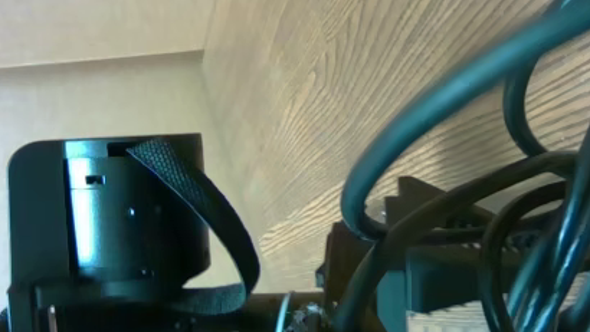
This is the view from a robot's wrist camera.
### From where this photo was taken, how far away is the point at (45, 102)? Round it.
0.89 metres.

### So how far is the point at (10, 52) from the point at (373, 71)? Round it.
0.65 metres.

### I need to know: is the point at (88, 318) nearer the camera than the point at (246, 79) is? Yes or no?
Yes.

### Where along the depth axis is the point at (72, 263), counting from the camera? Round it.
0.18 metres.

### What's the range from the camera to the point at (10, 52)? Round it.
0.78 metres.

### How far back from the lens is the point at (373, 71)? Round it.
0.40 metres.

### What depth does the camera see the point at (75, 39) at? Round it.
0.79 metres.

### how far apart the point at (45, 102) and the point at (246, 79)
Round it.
0.41 metres.

